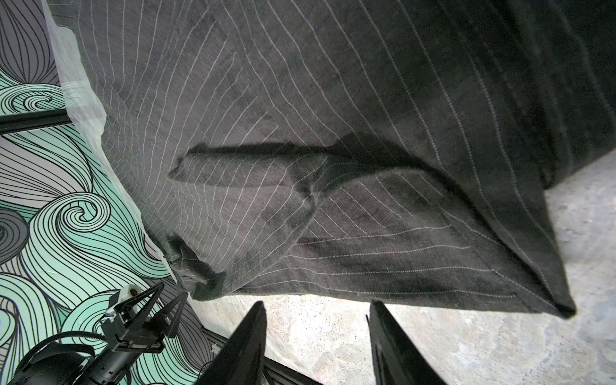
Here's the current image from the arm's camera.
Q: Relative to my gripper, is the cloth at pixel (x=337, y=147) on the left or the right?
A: right
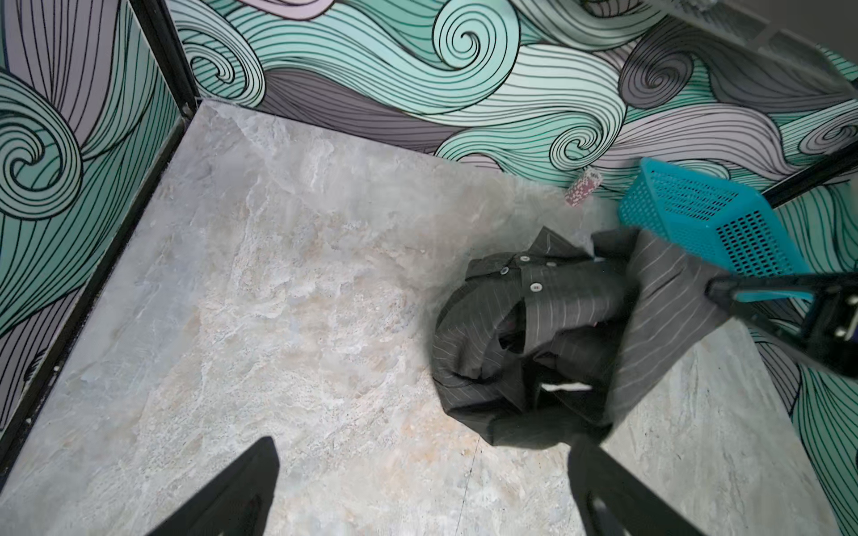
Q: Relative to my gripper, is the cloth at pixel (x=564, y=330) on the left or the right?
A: right
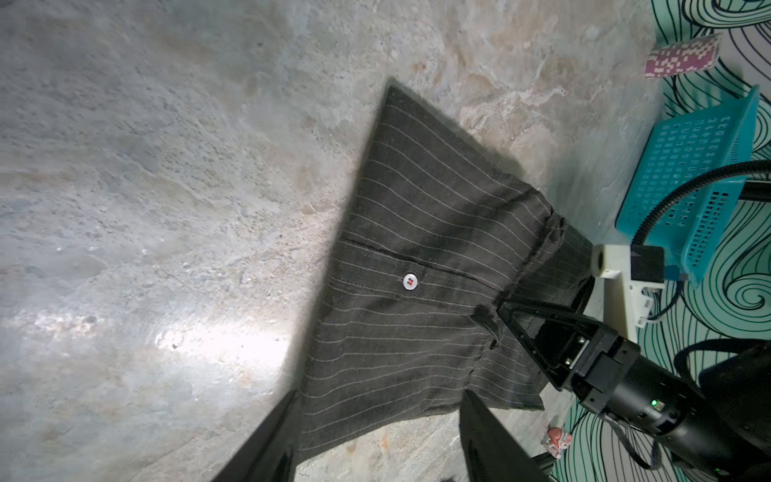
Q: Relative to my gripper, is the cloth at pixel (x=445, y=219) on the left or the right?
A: right
